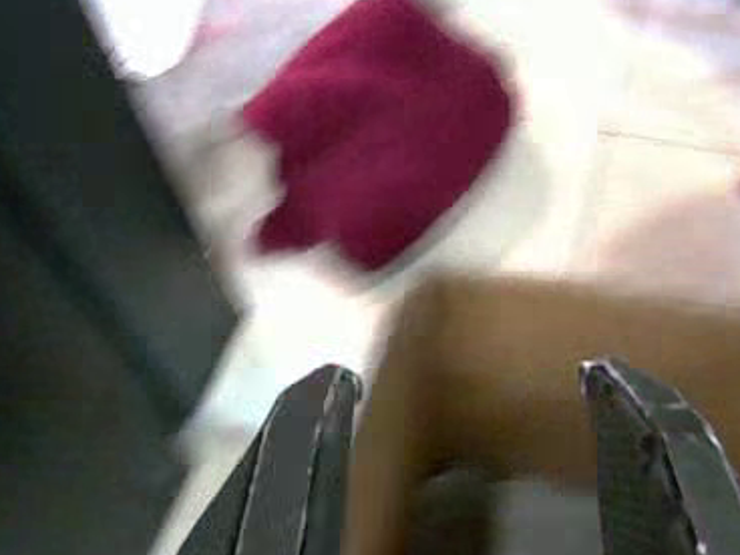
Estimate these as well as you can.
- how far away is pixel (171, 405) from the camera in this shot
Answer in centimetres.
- 80.3 centimetres.
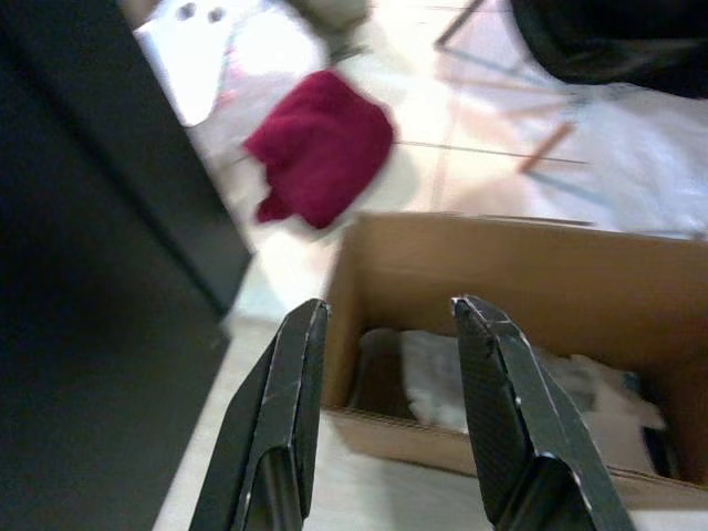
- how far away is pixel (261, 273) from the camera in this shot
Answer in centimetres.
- 92.4 centimetres.
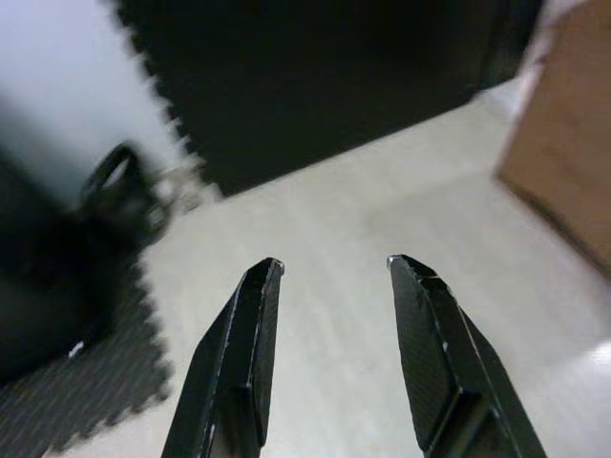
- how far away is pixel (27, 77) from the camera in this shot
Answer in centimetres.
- 79.2 centimetres.
